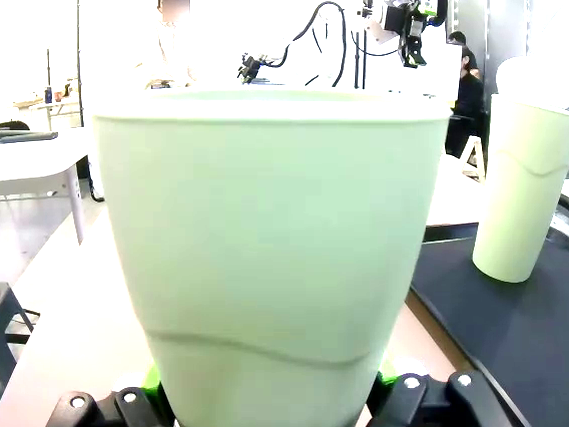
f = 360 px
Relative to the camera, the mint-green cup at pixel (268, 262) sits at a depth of 0.059 m.
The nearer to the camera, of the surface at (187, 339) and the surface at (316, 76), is the surface at (187, 339).
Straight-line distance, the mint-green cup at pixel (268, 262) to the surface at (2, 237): 3.013 m.
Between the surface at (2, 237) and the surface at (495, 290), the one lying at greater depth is the surface at (2, 237).
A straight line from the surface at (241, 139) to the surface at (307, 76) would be 2.447 m long.
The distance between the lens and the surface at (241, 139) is 0.050 m.
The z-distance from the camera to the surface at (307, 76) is 2.318 m.
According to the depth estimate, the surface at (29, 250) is 2.036 m from the camera.
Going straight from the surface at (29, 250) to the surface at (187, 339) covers 2.615 m.
